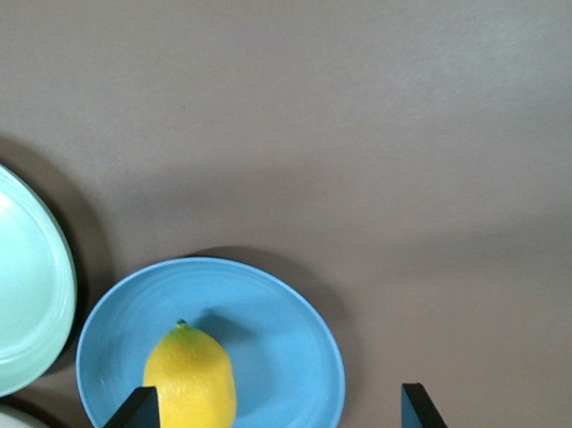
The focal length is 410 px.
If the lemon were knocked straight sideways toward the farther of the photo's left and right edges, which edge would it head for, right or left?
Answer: Right.
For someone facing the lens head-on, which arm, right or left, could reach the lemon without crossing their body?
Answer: Right.
